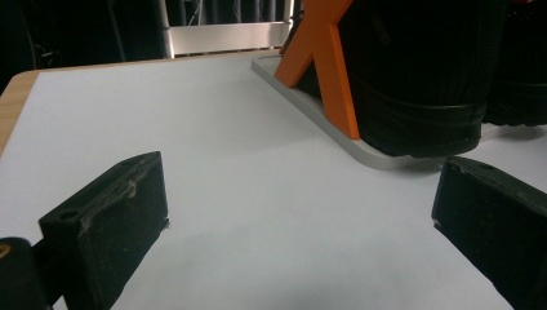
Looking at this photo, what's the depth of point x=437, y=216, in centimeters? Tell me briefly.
Point x=437, y=216 lies at roughly 9.1 centimeters from the camera.
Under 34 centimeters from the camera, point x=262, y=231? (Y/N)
Y
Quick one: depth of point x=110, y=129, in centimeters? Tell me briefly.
Measured from the camera, point x=110, y=129 is 24.3 centimeters away.
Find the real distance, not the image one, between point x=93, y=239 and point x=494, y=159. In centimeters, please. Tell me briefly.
The direct distance between point x=93, y=239 and point x=494, y=159 works out to 28.0 centimeters.
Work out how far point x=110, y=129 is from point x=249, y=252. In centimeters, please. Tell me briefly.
A string stretched from point x=110, y=129 to point x=249, y=252 would measure 17.6 centimeters.
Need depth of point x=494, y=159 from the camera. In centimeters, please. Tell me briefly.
From where the picture was taken, point x=494, y=159 is about 23.0 centimeters away.
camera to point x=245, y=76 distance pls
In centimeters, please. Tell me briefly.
The estimated depth of point x=245, y=76 from the camera is 35.4 centimeters.
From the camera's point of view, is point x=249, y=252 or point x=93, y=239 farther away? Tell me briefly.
Comparing point x=93, y=239 with point x=249, y=252, the object at greater depth is point x=249, y=252.
